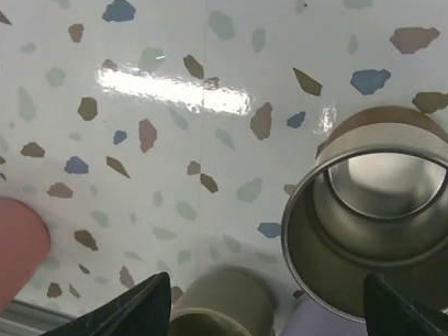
**Question:** Give me the depth of the metallic cup near (389, 204).
**Answer:** Depth: 23.9 cm.

**Question:** Estimate the left/right move needed to align the gripper with the metallic cup near (389, 204).
**Answer:** My estimate is 6.7 cm to the right.

**Question:** How far to the side of the end effector does the beige cup near (215, 305) lie?
**Answer:** Estimate: 2.9 cm to the left.

**Question:** How far does the hand have to reach forward to get level with the beige cup near (215, 305)?
**Answer:** Close to 4.3 cm.

